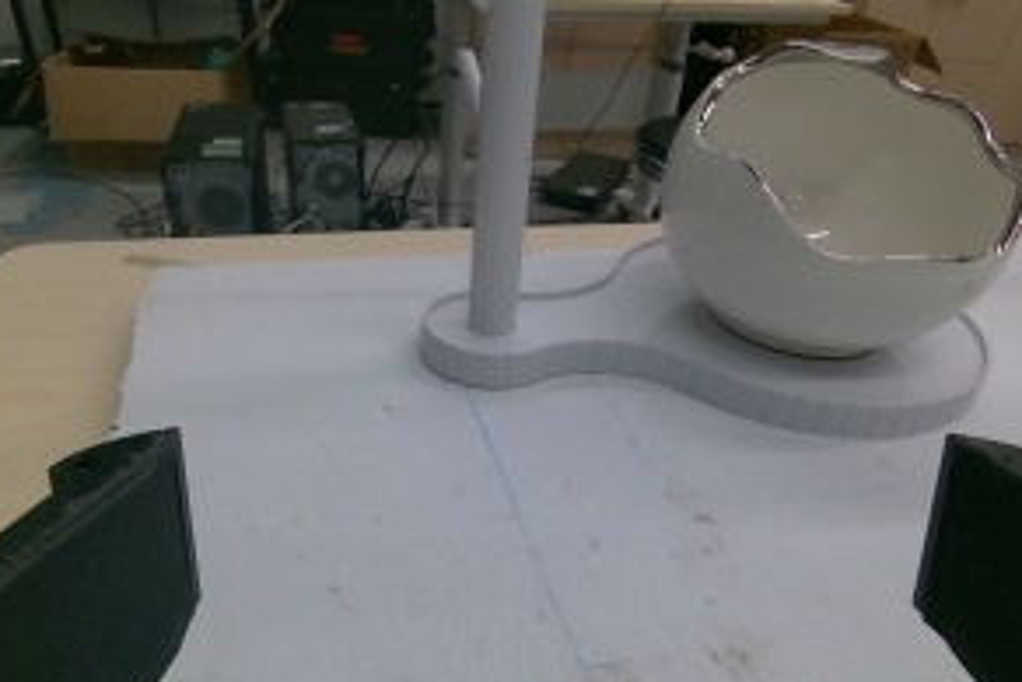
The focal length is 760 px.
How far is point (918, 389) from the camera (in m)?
0.31
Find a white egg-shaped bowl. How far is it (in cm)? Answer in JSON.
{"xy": [848, 194], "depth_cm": 34.3}
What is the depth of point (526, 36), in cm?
25.4
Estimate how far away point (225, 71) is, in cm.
224.1
